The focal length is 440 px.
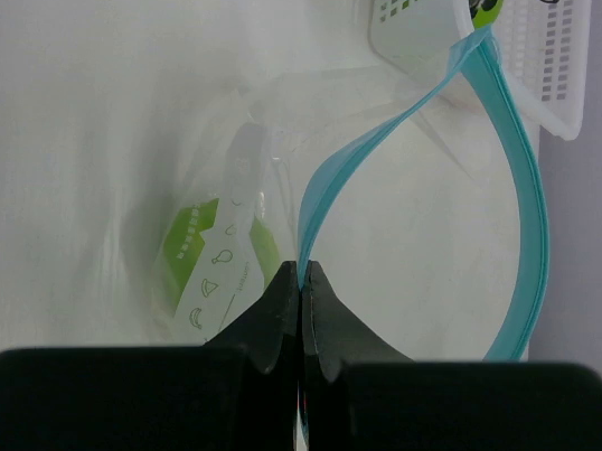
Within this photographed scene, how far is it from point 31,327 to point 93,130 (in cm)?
10.0

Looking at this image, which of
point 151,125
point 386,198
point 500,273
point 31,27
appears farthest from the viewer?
point 500,273

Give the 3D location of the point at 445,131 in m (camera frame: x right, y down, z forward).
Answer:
(0.153, -0.099, 0.460)

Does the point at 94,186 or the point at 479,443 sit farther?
the point at 94,186

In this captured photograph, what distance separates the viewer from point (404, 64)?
0.372 meters

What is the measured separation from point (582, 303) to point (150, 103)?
648 mm

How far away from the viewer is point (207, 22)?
26.1 cm

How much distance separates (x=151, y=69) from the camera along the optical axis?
0.784 ft

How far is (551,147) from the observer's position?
0.665m

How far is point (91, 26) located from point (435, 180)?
34.1 cm

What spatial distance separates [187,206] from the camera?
25.3 cm

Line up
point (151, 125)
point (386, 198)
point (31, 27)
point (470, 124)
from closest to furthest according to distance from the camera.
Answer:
point (31, 27) → point (151, 125) → point (386, 198) → point (470, 124)

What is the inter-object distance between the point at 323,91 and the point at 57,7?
0.598ft

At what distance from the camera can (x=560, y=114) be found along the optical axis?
1.450 ft

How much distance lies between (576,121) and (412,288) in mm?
236

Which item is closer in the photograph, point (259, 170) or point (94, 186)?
point (94, 186)

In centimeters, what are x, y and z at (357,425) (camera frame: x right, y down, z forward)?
(0.4, 1.5, 3.2)

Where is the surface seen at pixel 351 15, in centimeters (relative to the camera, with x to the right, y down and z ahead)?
(4.1, -17.2, 35.2)

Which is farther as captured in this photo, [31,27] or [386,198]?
[386,198]

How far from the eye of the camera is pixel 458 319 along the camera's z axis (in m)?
0.489

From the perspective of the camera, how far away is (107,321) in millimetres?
227

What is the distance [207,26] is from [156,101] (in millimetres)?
61

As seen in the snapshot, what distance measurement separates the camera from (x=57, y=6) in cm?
20.5
